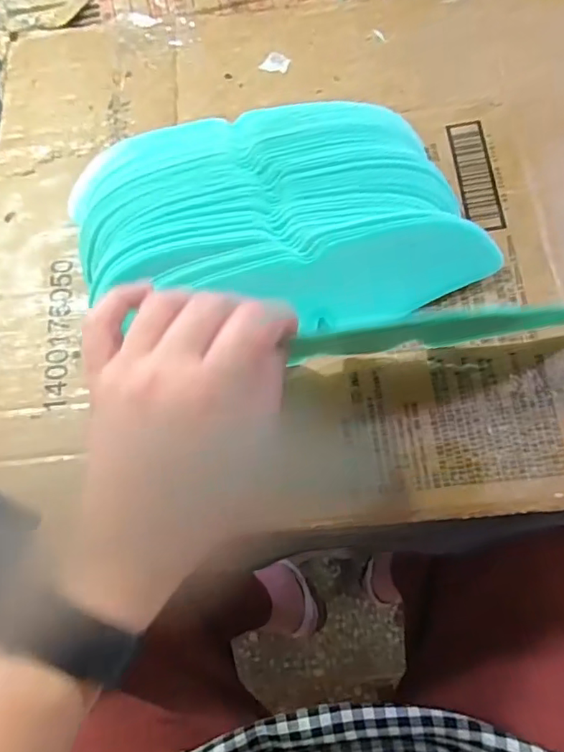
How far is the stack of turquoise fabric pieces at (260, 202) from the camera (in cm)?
34.4
